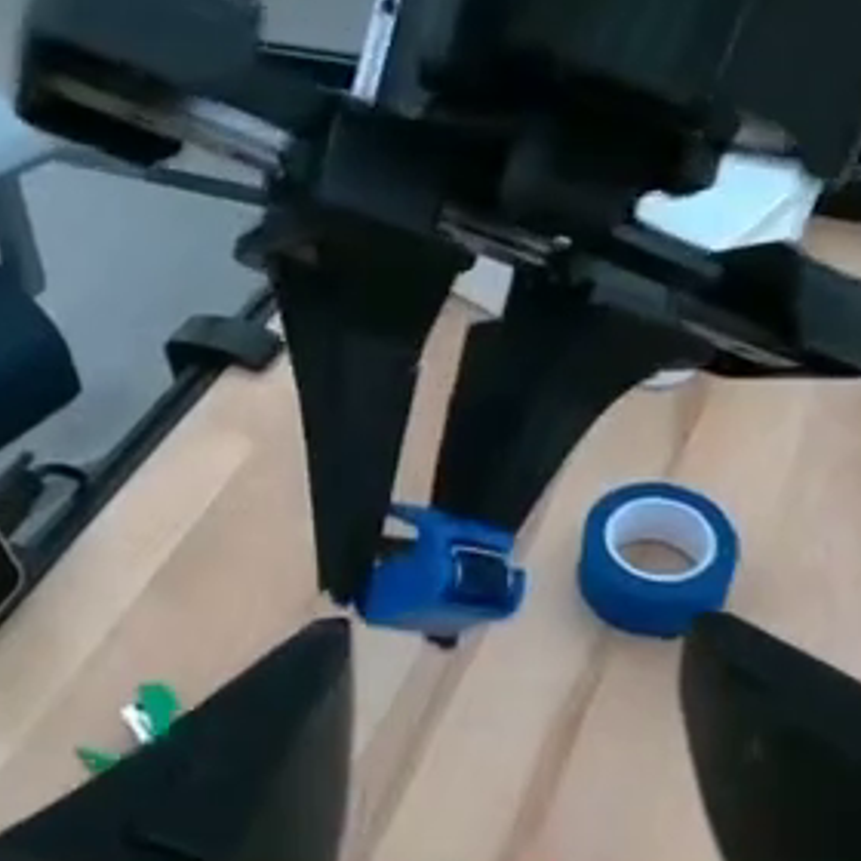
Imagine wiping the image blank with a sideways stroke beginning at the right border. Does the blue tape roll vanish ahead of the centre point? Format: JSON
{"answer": "yes"}

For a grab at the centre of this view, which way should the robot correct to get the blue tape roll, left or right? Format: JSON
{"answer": "right"}

